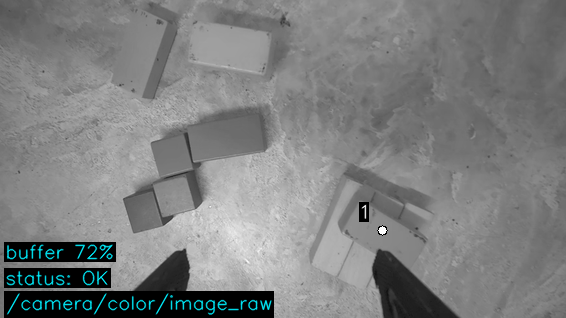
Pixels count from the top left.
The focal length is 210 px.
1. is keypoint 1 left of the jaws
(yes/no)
No
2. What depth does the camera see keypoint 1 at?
15.9 cm
